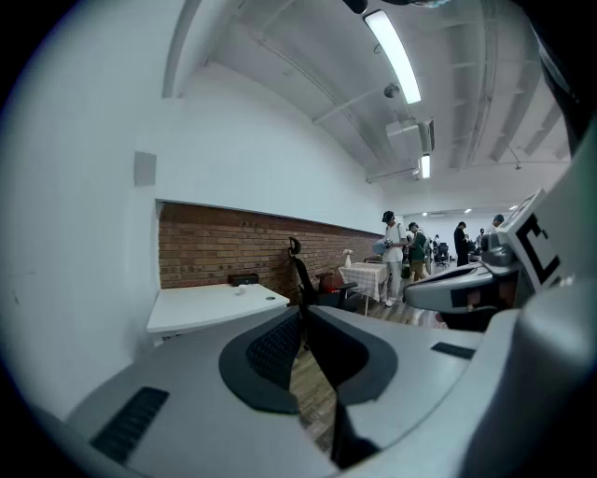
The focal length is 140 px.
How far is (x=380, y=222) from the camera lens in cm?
385.4

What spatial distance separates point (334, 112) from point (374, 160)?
5.989 feet

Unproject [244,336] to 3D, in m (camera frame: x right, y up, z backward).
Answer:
(-0.029, -0.052, -0.063)

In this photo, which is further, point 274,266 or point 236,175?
point 274,266

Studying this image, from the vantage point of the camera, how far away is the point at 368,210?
3.240m

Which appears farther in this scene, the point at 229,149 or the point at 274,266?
the point at 274,266

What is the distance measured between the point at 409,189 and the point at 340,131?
3.150m

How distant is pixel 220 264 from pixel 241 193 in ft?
2.138

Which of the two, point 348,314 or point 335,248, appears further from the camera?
point 335,248

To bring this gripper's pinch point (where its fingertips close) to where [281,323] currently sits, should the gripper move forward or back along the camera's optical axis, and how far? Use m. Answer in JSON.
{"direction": "back", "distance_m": 0.027}

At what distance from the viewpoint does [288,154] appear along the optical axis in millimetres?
1535

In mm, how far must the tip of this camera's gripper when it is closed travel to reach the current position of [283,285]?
1586

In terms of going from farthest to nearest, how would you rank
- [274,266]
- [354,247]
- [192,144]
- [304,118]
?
[354,247]
[304,118]
[274,266]
[192,144]

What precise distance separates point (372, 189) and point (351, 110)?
226.7cm

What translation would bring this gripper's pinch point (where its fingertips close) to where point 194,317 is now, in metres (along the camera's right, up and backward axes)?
(-0.545, -0.354, -0.446)

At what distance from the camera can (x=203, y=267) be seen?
1.036 m

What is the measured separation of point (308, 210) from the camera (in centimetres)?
173.3

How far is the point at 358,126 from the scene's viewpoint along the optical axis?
207.4 centimetres

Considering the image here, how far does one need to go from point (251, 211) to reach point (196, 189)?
1.647ft

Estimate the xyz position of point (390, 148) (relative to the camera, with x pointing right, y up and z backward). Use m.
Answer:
(2.094, 2.075, -2.650)

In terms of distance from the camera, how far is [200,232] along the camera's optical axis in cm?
103.0

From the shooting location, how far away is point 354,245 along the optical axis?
2.917 metres

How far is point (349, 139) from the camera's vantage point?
2325 millimetres

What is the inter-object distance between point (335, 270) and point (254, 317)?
2.417m

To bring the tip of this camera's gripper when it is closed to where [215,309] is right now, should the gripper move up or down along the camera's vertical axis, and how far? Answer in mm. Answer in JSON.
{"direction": "down", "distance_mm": 357}

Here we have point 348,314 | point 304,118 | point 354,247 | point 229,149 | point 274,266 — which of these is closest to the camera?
point 348,314

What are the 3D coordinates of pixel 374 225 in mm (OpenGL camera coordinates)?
(1951, 319, -3474)
